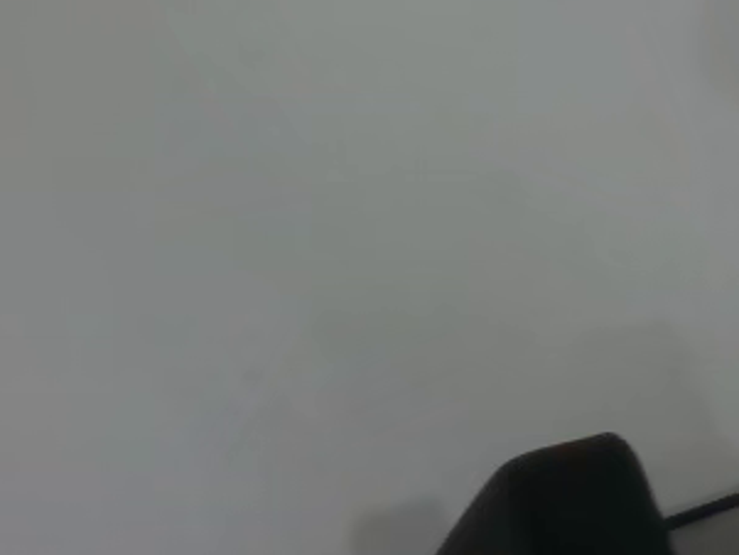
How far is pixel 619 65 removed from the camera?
11.48 inches

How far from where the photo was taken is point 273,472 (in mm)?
270

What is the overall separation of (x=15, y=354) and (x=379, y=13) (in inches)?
3.93

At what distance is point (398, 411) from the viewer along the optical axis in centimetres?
27.1

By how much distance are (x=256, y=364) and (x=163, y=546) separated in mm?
37

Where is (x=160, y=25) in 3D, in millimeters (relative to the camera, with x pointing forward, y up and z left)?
(310, 53, 43)

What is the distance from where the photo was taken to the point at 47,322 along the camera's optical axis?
0.944 ft

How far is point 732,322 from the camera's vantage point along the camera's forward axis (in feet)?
0.881

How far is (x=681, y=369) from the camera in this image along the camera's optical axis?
26.7 centimetres

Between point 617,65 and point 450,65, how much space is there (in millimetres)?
32

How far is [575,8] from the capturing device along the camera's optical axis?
29.8 centimetres

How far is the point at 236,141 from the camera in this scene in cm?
29.7

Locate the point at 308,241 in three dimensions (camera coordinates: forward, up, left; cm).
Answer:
(28.6, 0.7, 1.2)

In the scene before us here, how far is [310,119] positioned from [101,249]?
4.9 centimetres

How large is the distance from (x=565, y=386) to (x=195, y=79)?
0.099 m

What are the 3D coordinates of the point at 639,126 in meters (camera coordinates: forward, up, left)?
(0.286, 0.029, -0.051)

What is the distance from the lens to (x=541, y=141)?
0.288m

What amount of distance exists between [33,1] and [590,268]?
13.2 centimetres
